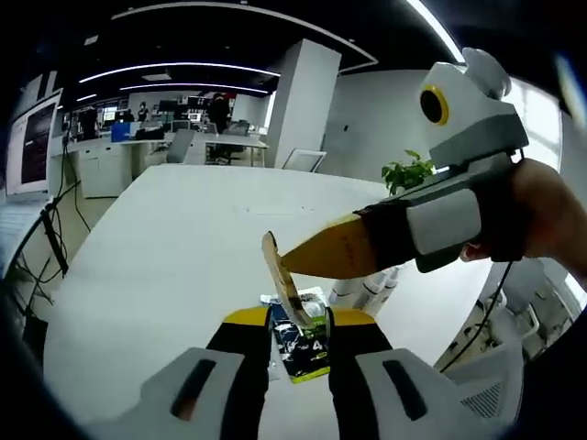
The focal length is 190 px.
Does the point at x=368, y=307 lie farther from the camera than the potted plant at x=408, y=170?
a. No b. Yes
a.
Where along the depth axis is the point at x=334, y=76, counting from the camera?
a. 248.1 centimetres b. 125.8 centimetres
a.
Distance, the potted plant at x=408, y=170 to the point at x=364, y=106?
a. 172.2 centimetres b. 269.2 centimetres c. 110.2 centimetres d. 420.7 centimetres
b.
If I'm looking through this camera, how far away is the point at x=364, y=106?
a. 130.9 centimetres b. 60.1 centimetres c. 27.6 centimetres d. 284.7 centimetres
d.
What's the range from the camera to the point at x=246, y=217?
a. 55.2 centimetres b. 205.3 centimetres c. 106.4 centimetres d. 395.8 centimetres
a.
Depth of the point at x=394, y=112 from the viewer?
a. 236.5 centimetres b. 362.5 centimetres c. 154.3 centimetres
a.
